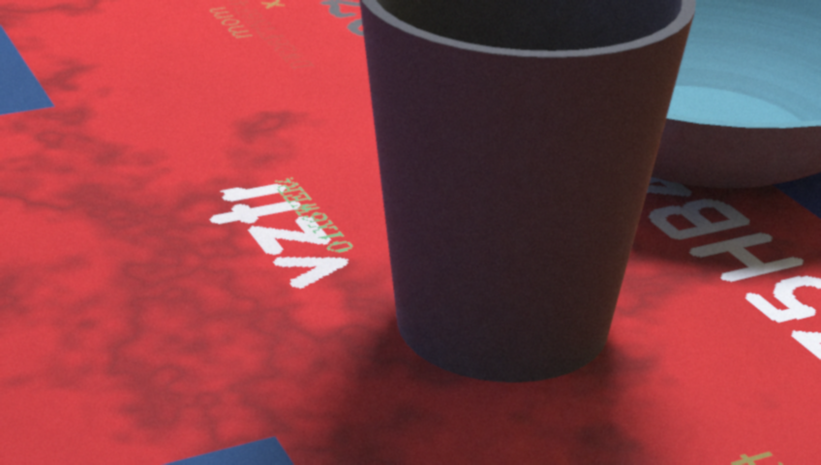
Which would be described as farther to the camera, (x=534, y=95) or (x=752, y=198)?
(x=752, y=198)

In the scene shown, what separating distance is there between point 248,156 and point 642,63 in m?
0.174

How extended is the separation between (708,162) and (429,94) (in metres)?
0.125

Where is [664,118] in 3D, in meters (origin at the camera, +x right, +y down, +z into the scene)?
(0.058, -0.026, 0.369)

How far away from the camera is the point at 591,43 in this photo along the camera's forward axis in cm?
40.1

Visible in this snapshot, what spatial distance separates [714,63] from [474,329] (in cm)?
19.7

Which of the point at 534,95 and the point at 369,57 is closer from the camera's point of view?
the point at 534,95

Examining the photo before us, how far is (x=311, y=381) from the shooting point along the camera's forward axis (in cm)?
38.5

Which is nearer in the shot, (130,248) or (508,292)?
(508,292)

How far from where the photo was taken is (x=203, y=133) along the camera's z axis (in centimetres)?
50.1

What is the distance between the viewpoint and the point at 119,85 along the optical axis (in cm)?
52.9

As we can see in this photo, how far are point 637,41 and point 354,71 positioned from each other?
0.703ft

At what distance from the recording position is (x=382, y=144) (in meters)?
0.373

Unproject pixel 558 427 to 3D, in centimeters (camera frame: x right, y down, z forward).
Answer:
(3.4, 4.5, 37.2)

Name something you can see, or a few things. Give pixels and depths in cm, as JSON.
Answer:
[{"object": "cup", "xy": [516, 169], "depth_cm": 35.0}]

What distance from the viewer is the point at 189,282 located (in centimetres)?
42.3

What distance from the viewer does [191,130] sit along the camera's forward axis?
0.502 metres

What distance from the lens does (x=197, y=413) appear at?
14.65 inches
